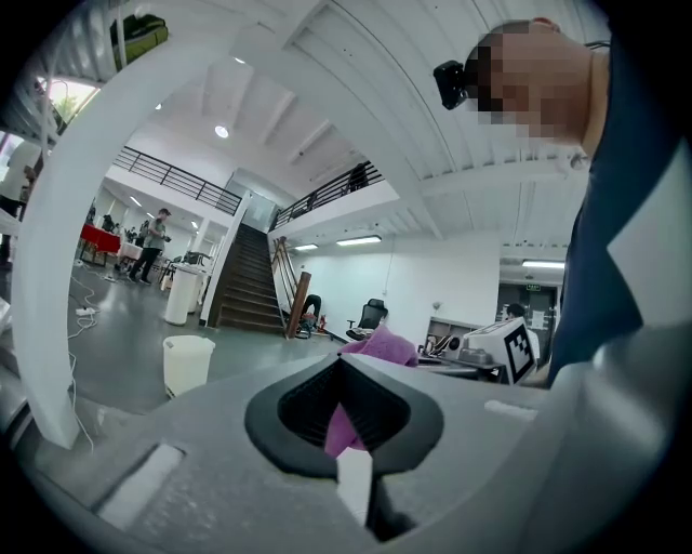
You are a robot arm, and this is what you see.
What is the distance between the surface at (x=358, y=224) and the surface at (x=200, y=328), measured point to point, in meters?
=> They're about 3.340 m apart.
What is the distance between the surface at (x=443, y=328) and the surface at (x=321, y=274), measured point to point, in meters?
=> They're about 3.531 m apart.
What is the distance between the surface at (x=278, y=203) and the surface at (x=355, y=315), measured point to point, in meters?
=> They're about 7.211 m apart.
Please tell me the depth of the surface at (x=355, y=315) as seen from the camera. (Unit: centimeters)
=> Roughly 354.4 cm.
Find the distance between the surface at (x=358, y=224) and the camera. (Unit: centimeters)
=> Close to 338.1 cm.
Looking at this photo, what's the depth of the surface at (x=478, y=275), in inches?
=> I'd say 81.8 in.
